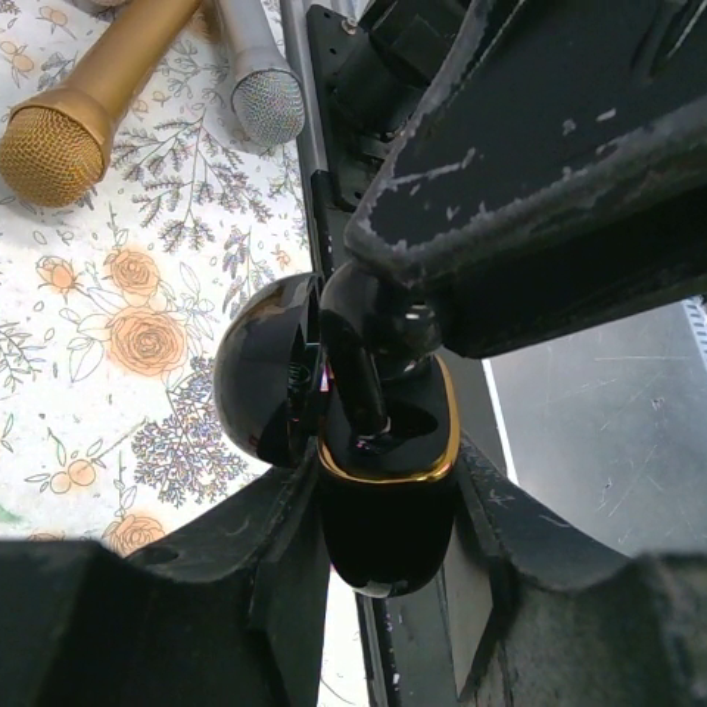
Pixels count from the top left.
* **measured depth of the gold microphone at (x=52, y=158):** 30 centimetres
* **lateral correction for the gold microphone at (x=52, y=158):** left
